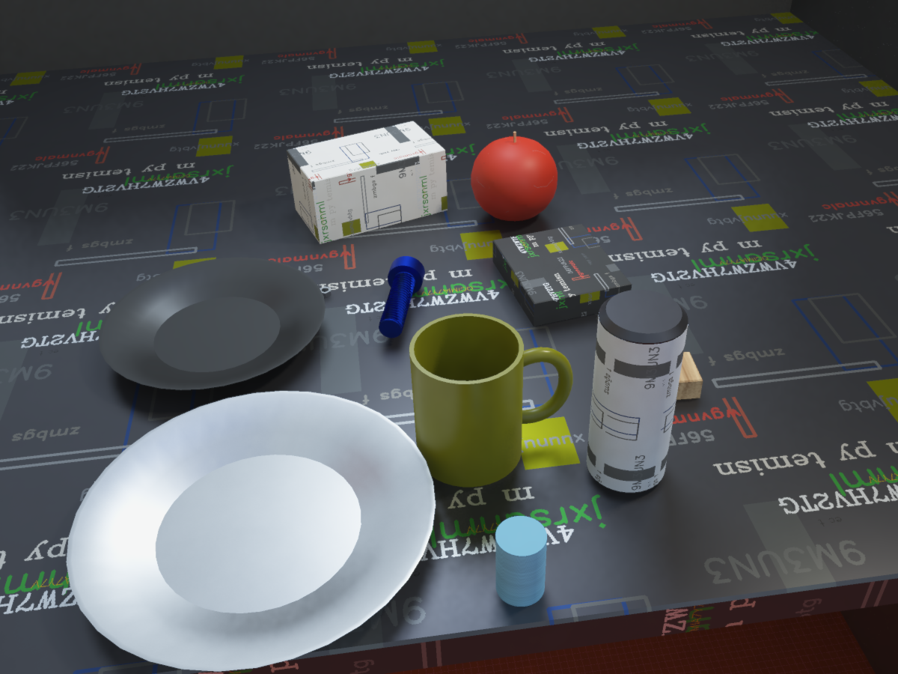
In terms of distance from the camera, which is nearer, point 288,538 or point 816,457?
point 288,538

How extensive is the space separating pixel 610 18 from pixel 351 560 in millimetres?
1022

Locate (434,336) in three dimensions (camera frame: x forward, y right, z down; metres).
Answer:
(0.619, -0.010, 0.000)

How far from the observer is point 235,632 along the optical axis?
1.704 feet

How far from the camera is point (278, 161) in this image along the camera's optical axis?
102.0 centimetres

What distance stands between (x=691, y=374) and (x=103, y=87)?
2.990ft

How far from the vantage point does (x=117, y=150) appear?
1.06 meters

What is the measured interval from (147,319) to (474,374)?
0.30m

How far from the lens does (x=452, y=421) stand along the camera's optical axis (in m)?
0.58

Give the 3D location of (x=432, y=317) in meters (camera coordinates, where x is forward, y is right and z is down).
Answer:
(0.774, -0.014, -0.017)

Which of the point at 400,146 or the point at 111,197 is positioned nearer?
the point at 400,146

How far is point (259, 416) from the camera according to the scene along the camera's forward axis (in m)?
0.66

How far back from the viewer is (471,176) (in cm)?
87.9

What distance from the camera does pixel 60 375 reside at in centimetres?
72.8

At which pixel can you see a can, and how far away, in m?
[634, 389], 0.547 m

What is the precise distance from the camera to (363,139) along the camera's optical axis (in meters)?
0.90

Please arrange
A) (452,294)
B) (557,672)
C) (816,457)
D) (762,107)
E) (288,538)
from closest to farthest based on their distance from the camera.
(288,538)
(816,457)
(452,294)
(762,107)
(557,672)

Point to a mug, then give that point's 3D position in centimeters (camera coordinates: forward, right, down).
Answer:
(479, 412), at (57.6, 1.9, 4.8)

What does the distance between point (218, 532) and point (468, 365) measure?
0.20m
